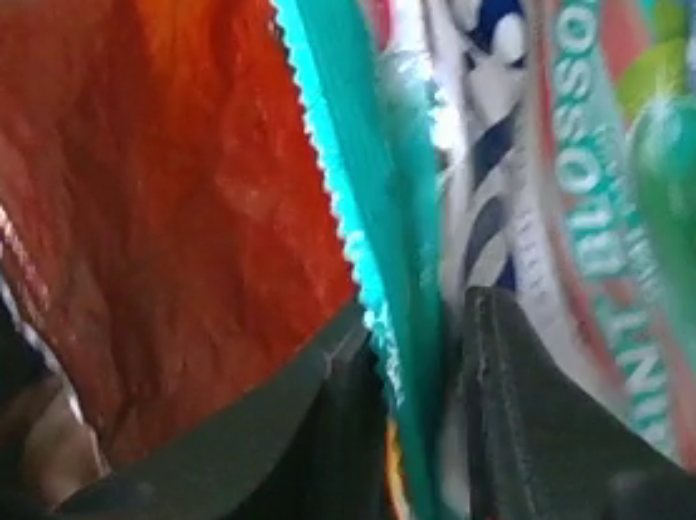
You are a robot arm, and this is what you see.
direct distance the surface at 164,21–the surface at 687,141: 10.6 centimetres.
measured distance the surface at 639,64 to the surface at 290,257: 7.8 centimetres.
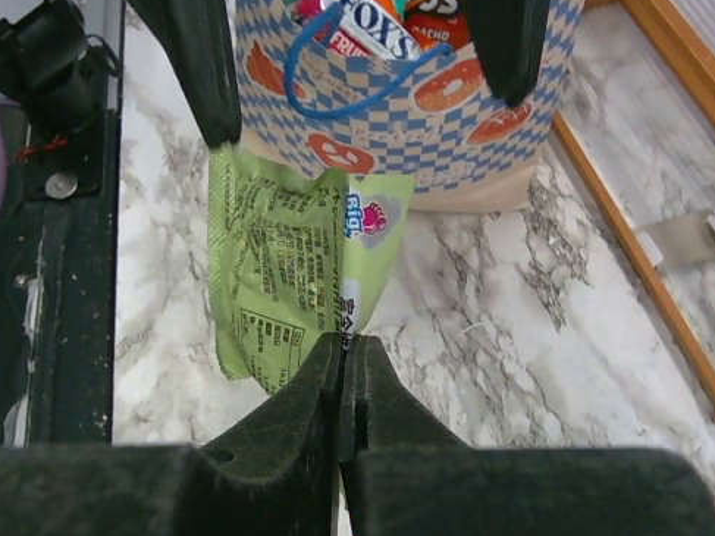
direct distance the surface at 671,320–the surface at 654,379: 5.2 centimetres.
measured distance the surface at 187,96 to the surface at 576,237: 48.5 centimetres.
